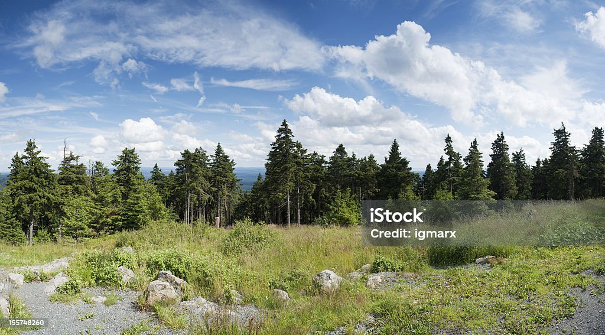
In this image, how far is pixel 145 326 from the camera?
5.14 m

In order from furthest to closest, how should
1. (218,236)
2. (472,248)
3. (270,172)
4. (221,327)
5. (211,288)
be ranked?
1. (270,172)
2. (218,236)
3. (472,248)
4. (211,288)
5. (221,327)

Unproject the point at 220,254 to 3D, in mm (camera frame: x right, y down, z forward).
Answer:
(-2654, 2817, 9656)

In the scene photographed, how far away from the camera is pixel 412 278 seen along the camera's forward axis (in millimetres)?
7445

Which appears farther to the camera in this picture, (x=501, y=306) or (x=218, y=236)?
(x=218, y=236)

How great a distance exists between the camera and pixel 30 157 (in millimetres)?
26547

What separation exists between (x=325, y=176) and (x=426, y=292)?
1334 inches

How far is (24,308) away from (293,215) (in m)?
34.7

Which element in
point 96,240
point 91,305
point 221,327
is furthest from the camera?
point 96,240

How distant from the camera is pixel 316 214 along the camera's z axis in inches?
1699

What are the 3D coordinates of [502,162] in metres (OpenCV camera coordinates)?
(23.87, -0.56, 35.53)

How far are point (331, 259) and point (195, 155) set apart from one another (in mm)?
30107

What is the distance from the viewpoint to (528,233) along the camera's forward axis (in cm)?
938

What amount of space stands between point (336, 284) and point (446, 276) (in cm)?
262

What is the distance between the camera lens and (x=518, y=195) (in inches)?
1516

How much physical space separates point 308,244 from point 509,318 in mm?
7025

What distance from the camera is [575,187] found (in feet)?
118

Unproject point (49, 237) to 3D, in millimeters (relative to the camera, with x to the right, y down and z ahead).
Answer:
(-25919, 7154, 30547)

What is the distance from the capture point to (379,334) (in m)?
4.73

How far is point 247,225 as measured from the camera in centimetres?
1280

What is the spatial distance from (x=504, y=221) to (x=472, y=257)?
258 centimetres

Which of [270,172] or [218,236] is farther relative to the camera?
[270,172]
